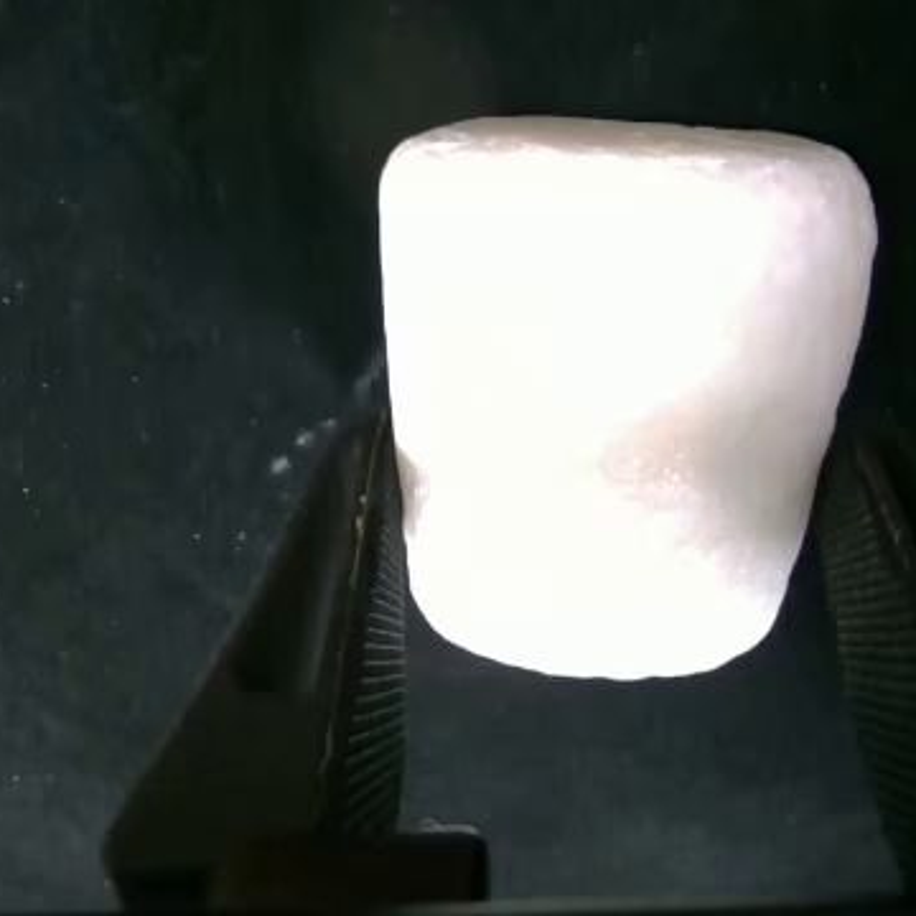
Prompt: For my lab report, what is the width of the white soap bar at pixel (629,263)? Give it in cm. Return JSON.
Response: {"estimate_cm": 6}

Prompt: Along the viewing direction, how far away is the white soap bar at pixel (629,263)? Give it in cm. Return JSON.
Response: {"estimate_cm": 10}

